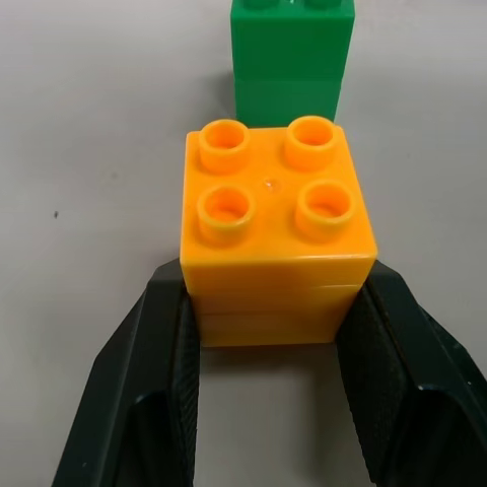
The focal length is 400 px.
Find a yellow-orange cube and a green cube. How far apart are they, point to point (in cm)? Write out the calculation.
Yellow-orange cube: pixel (276, 238), depth: about 6.9 cm
Green cube: pixel (292, 51), depth: about 10.5 cm
Gap across the image: about 5.1 cm
Depth gap = 10.5 - 6.9 = 3.6 cm
Straight-line distance = sqrt(gap across the image^2 + depth gap^2) = sqrt(5.1^2 + 3.6^2) = 6.2 cm
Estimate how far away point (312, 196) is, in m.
0.071
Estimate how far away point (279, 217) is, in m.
0.071
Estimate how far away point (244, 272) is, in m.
0.069
